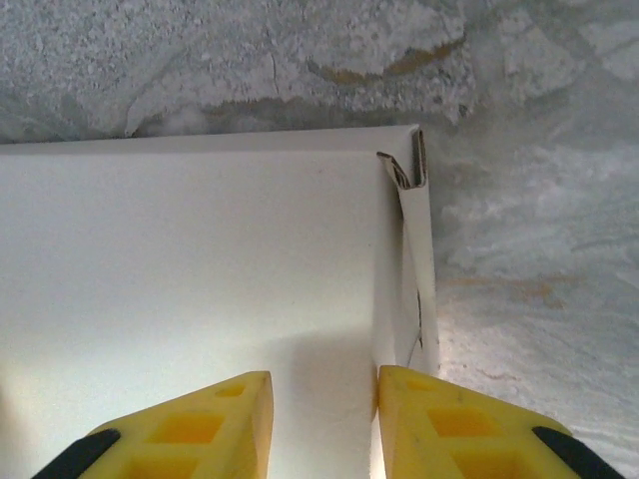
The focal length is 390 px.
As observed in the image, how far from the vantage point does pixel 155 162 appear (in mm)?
104

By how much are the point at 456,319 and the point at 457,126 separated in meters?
0.074

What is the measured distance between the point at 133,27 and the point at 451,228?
11.5 centimetres

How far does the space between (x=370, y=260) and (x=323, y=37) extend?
59 millimetres

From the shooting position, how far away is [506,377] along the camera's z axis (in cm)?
15.3

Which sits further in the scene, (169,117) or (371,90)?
(169,117)

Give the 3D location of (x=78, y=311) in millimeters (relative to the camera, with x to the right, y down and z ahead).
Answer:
(-83, 25, 132)

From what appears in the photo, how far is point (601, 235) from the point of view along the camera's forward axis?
0.344ft

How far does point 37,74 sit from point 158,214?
8.8cm

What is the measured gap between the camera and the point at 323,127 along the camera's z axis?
0.115 metres

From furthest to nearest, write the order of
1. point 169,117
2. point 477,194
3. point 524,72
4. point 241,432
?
point 169,117
point 477,194
point 524,72
point 241,432

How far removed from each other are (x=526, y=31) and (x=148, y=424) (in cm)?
10.9

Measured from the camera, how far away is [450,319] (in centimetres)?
14.4

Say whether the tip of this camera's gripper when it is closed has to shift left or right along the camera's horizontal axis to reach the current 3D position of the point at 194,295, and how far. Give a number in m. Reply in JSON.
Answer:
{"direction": "left", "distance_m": 0.036}

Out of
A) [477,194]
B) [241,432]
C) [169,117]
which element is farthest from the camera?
[169,117]

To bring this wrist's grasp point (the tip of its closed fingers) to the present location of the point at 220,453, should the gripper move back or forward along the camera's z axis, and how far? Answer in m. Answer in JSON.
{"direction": "back", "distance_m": 0.035}

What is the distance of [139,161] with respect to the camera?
0.349 feet

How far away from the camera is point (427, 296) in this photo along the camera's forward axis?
13.4 cm

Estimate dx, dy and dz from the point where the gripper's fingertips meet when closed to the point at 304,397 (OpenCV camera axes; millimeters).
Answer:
(-5, 5, 6)

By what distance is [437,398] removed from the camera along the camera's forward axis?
74 mm

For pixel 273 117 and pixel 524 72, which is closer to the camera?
pixel 524 72

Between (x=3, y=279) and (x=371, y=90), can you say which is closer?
(x=371, y=90)

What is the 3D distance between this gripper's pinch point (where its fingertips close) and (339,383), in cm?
0.4

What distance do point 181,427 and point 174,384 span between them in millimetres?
52

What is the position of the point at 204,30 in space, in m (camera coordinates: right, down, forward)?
(-0.033, -0.060, 0.110)

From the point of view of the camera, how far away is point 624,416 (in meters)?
0.143

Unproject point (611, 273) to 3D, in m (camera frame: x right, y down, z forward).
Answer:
(0.083, 0.010, 0.111)
